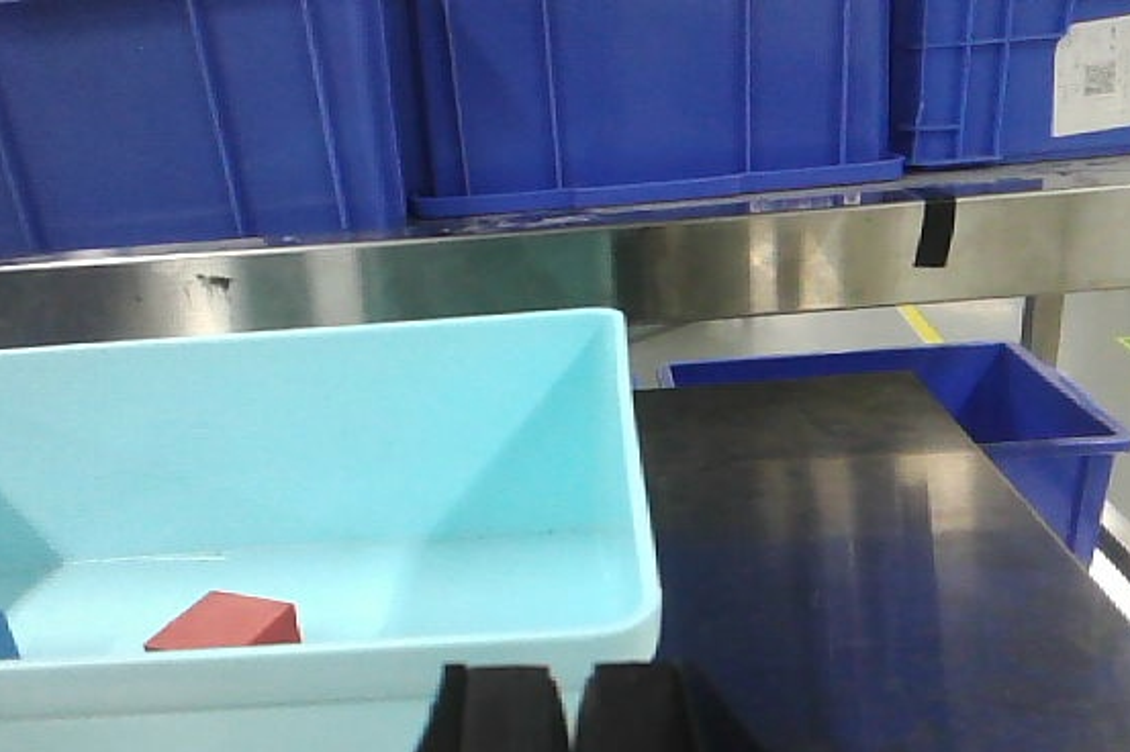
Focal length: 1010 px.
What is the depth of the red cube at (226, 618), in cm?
33.7
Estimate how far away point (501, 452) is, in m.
0.441
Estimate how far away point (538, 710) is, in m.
0.103
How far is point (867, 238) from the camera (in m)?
0.569
